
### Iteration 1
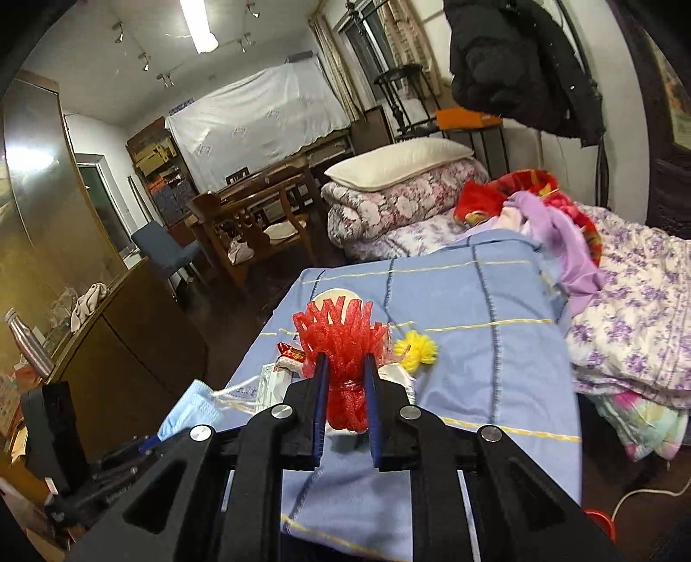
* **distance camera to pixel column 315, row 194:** 173 cm
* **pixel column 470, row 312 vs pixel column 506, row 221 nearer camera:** pixel column 470, row 312

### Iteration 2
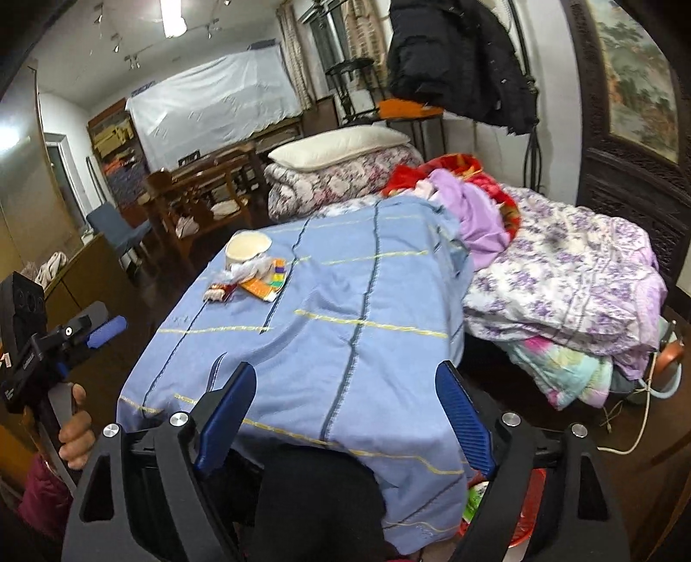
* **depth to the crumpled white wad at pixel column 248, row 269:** 40 cm

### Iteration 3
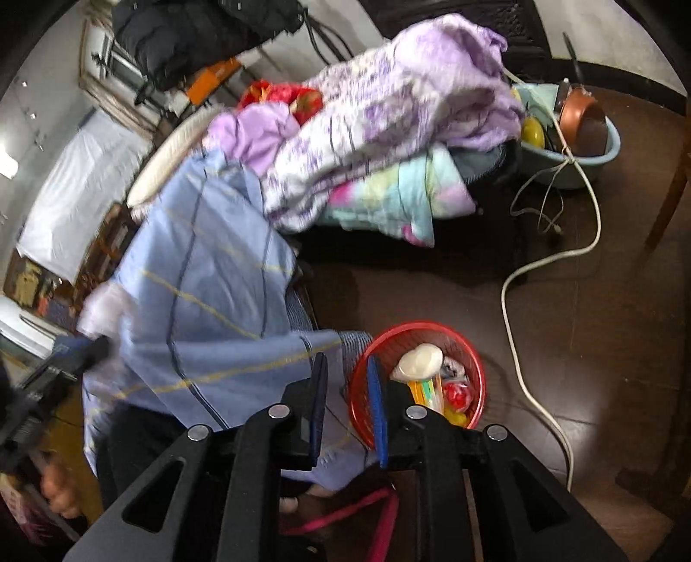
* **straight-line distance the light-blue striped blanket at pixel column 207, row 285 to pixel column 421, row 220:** 32 cm
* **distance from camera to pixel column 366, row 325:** 65 cm
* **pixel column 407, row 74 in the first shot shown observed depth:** 134 cm
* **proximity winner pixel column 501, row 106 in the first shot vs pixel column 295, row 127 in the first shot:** pixel column 501, row 106 in the first shot
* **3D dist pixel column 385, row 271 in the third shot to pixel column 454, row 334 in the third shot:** 36 cm
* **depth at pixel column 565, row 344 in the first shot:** 24 cm
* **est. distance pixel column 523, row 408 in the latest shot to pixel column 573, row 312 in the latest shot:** 22 cm
